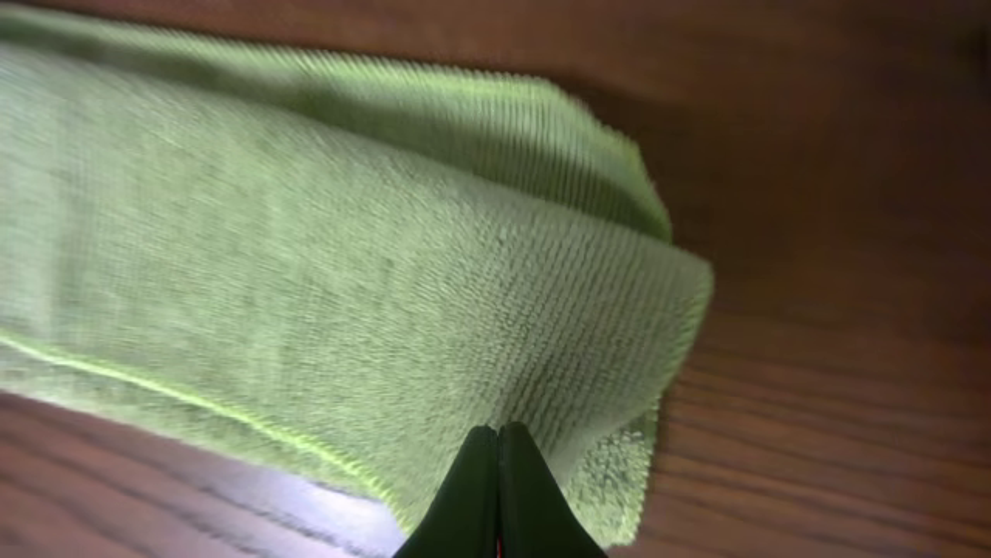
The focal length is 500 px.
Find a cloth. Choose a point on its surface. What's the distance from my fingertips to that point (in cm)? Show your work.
Where the fingertips would meet: at (489, 461), depth ≈ 9.5 cm
Cloth: at (342, 264), depth ≈ 12.7 cm
Forward = object depth - fingertip depth = 12.7 - 9.5 = 3.2 cm
Right of the fingertips ≈ -3.7 cm
Down from the fingertips ≈ -3.8 cm
Straight-line distance = sqrt(forward^2 + right^2 + down^2) = sqrt(3.2^2 + (-3.7)^2 + (-3.8)^2) = 6.2 cm
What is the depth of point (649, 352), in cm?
11.0
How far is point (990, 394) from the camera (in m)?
0.129
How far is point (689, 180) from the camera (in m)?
0.134
